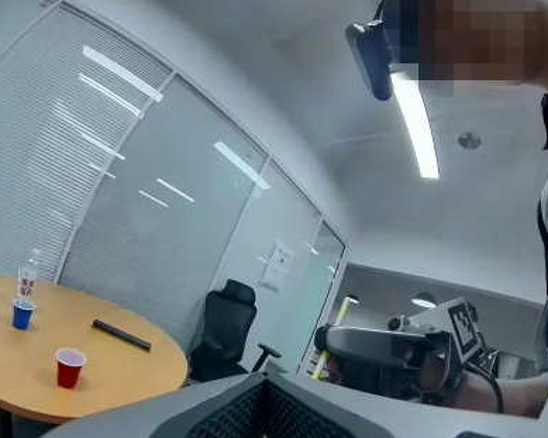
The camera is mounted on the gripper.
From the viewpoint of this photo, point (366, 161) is 288 cm away.
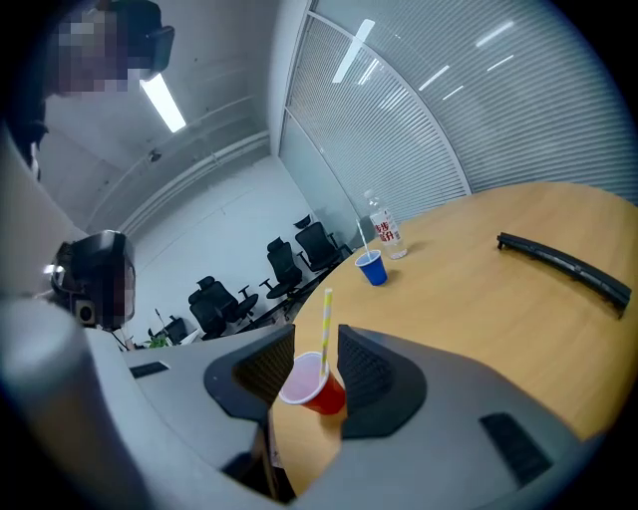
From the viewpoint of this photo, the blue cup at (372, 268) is 37 cm away.
